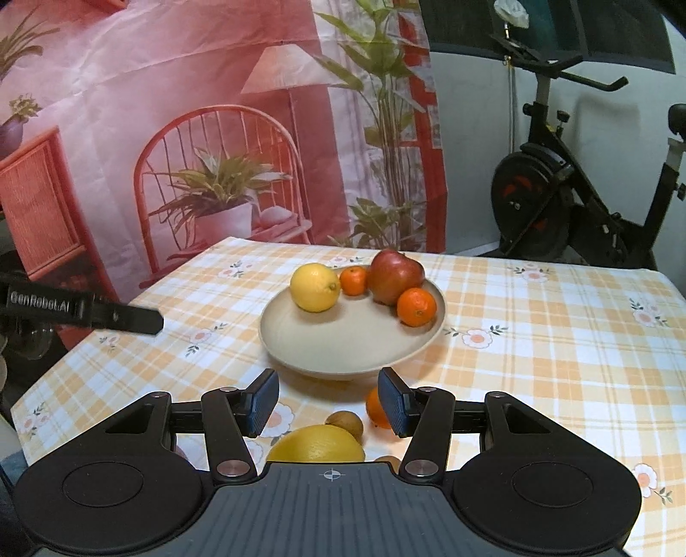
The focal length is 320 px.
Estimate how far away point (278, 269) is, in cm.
51.2
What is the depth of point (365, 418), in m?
0.242
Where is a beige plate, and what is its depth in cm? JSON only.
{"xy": [348, 341], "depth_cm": 32.5}
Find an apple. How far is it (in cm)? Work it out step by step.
Pixel: (394, 273)
Edges: (381, 303), (405, 255)
Size in the image = sqrt((405 - 381)^2 + (303 - 255)^2) = 54 px
Actual size: about 5.9 cm
Depth = focal length * actual size / size in the image = 320 * 5.9 / 54 = 35.0 cm
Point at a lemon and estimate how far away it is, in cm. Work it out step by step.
Pixel: (315, 285)
Edges: (315, 263), (315, 312)
Size in the image = 312 - 263 = 49 px
Actual size: about 5.5 cm
Depth = focal length * actual size / size in the image = 320 * 5.5 / 49 = 35.9 cm
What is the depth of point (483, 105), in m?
1.171
